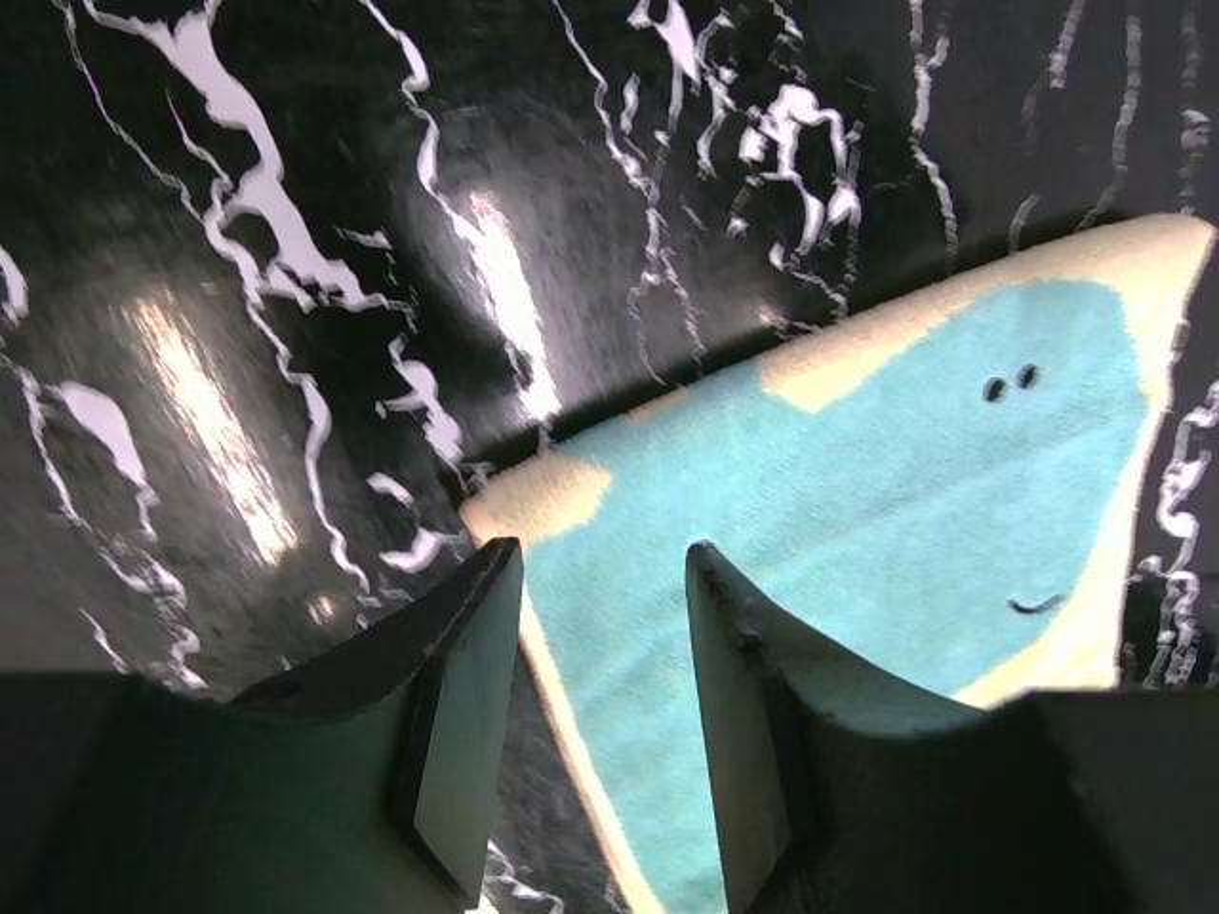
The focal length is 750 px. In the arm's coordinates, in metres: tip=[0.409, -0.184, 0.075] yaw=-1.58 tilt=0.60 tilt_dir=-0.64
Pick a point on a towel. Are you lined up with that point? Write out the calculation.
Towel: at (920, 471)
Spot straight below the gripper: (527, 462)
Error right in the picture ≈ 0.134 m
Error up in the picture ≈ -0.022 m
Picture right, in the arm's axes = (cos(yaw), sin(yaw)) = (cos(-1.58), sin(-1.58)) = (-0.009, -1.000)
Picture up, in the arm's axes = (-sin(yaw), cos(yaw)) = (1.000, -0.009)
Move = error right × picture right + error up × picture up = 0.134 × (-0.009, -1.000) + (-0.022) × (1.000, -0.009) = (-0.023, -0.134) m
New position = tip + move = (0.409, -0.184) + (-0.023, -0.134) = (0.386, -0.318) m
Length of the move = √((-0.023)² + (-0.134)²) = 0.136 m
Lined up (within 0.02 m)? 0.136 ≥ 0.02, so no
